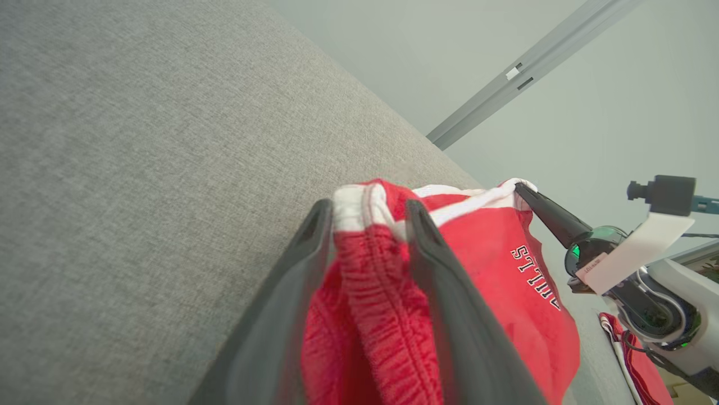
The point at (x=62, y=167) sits 3.8 inches from the camera.
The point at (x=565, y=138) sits 26.6 inches from the camera.
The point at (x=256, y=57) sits 8.1 inches from the camera.
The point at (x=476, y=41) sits 21.4 inches from the camera.
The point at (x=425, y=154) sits 12.5 inches from the camera.
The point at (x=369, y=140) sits 9.5 inches from the camera.
